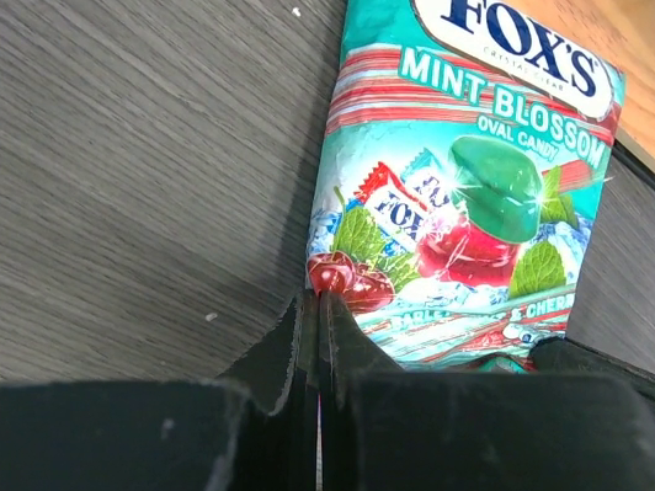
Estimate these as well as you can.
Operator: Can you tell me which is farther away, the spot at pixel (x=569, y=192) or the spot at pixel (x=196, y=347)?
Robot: The spot at pixel (x=569, y=192).
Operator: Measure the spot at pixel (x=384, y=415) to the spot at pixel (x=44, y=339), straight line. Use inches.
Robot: 5 in.
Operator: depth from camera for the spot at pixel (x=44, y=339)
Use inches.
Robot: 5 in.
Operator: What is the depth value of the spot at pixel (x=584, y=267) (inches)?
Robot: 10 in.
